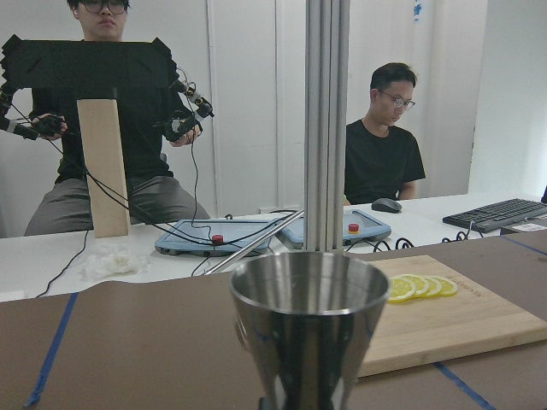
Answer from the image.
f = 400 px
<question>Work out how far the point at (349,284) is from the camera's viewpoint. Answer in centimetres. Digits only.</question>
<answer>13.1</answer>
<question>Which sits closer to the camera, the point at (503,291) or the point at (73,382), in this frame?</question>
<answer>point at (73,382)</answer>
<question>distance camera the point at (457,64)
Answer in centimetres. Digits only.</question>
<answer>231.2</answer>
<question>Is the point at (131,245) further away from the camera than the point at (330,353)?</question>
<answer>Yes</answer>
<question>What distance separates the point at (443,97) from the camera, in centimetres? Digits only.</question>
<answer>242.7</answer>
